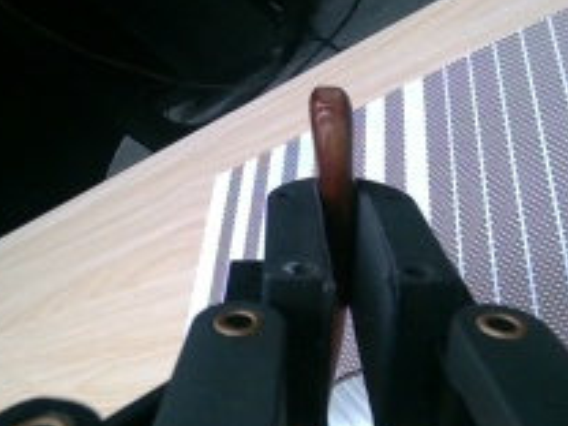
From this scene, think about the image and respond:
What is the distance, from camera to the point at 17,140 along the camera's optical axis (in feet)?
4.855

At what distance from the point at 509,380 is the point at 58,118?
166.6 centimetres

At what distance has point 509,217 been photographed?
22.7 cm

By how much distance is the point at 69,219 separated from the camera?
1.687 ft

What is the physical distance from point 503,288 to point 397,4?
139.4cm

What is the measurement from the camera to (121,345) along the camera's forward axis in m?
0.364

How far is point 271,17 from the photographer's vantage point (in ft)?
5.228

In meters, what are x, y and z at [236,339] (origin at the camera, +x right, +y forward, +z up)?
(-0.005, 0.067, -0.014)

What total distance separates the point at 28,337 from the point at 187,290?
0.612 ft

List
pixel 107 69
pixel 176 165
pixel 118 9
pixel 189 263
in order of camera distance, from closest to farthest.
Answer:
pixel 189 263 < pixel 176 165 < pixel 118 9 < pixel 107 69

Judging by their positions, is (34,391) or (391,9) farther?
(391,9)

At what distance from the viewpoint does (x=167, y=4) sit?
4.761 ft

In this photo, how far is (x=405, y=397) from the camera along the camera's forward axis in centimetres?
7.7

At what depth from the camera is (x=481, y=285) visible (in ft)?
0.726

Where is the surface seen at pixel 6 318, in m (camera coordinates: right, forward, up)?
(-0.236, 0.505, -0.089)

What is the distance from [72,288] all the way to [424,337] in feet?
1.360

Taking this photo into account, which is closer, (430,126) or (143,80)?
(430,126)

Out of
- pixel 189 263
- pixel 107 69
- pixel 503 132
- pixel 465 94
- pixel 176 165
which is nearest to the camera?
pixel 503 132

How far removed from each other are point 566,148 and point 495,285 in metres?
0.059

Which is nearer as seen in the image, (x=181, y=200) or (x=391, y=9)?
(x=181, y=200)

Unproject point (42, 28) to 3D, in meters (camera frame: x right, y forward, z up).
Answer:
(-0.591, 1.417, 0.451)

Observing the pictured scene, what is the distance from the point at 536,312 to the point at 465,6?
16.9 centimetres

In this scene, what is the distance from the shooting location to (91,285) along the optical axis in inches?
16.89
